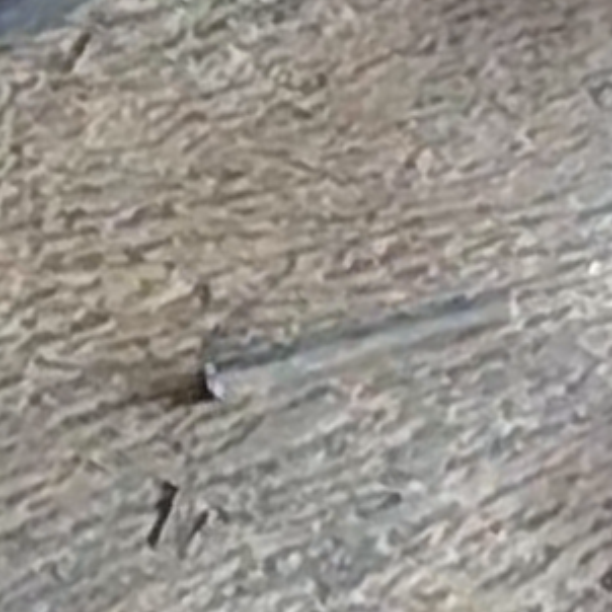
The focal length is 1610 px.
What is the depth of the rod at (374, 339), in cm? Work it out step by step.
Endpoints: (204, 387), (511, 304)
Actual size ≈ 10.9 cm
Size in pixels = sqrt((511 - 204)^2 + (387 - 304)^2) = 318 px
Distance from the camera = focal length * actual size / size in pixels = 1610 * 10.9 / 318 = 55.2 cm
